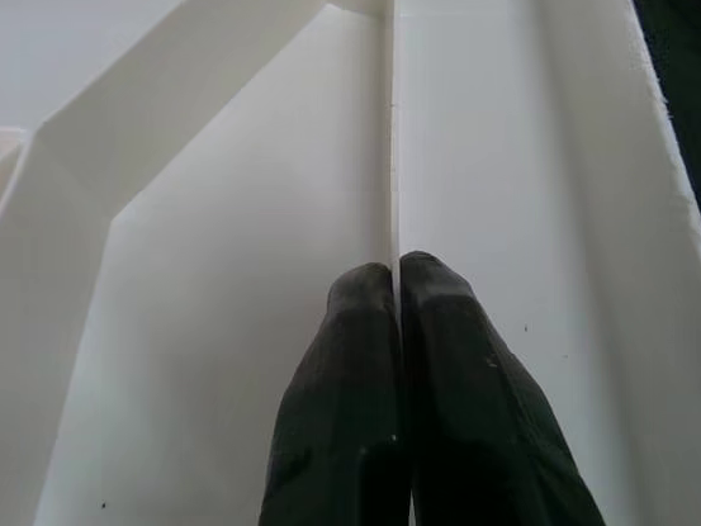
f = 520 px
> Which one is farther, camera-wise: the spot at (109,295) or the spot at (295,406)?
the spot at (109,295)
> Tell me the distance from the viewpoint to the spot at (369,287).
about 7.9 cm
> Say which is nearer to the lens: the spot at (108,238) or the spot at (268,487).
the spot at (268,487)
> distance from camera to the spot at (578,269)?
about 13.9 cm
